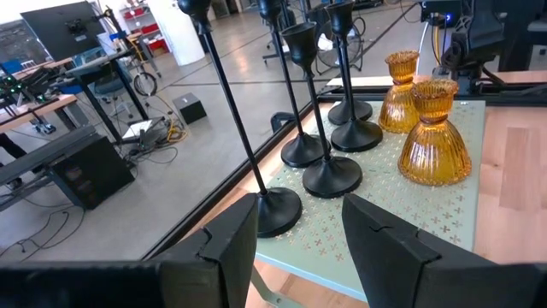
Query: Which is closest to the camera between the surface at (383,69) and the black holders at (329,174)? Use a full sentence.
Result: When the surface at (383,69) and the black holders at (329,174) are compared by distance to the camera, the closer is the black holders at (329,174).
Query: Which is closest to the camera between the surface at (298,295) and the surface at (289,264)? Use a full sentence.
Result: When the surface at (298,295) and the surface at (289,264) are compared by distance to the camera, the closer is the surface at (289,264).
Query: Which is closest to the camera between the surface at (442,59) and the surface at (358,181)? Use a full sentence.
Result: When the surface at (442,59) and the surface at (358,181) are compared by distance to the camera, the closer is the surface at (358,181).
